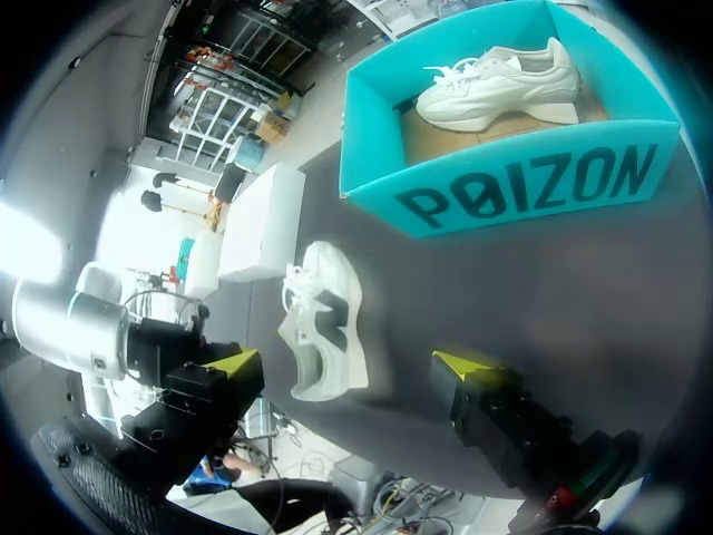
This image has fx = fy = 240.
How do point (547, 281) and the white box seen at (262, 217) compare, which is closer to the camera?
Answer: Point (547, 281) is nearer.
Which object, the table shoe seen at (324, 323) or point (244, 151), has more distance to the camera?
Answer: Point (244, 151) is the more distant one.
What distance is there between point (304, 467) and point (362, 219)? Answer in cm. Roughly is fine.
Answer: Close to 211 centimeters.
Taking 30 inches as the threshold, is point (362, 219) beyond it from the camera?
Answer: No.
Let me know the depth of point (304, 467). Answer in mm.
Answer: The depth is 1458 millimeters.
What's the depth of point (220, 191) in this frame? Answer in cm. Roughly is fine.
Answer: About 154 centimeters.
